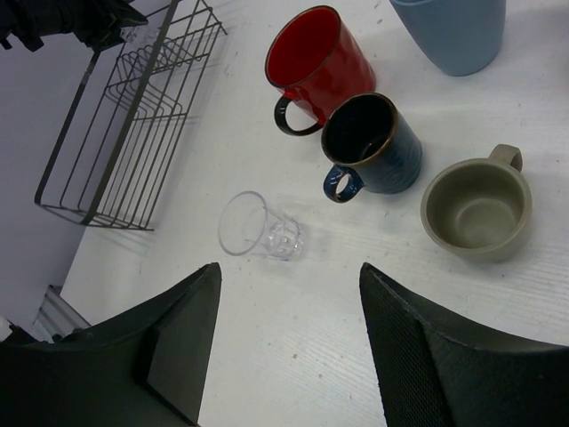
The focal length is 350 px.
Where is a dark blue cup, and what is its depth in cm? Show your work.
Position in the image: (370, 142)
Opposite edges: (359, 95), (376, 192)
Size in pixels = √((376 - 359)² + (192 - 95)²) = 98 px
True size ≈ 8.0 cm
Depth = focal length · true size / size in pixels = 350 · 8.0 / 98 = 28.6 cm
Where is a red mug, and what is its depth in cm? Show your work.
Position in the image: (321, 84)
Opposite edges: (280, 90), (356, 41)
Size in pixels = √((356 - 280)² + (90 - 41)²) = 90 px
True size ≈ 8.3 cm
Depth = focal length · true size / size in pixels = 350 · 8.3 / 90 = 32.3 cm
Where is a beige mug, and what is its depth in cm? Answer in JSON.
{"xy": [476, 202], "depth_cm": 26.6}
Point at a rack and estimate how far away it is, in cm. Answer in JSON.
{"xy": [103, 178], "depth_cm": 46.9}
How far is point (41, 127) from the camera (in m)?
0.663
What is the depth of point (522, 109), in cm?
27.3
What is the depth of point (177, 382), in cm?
9.1
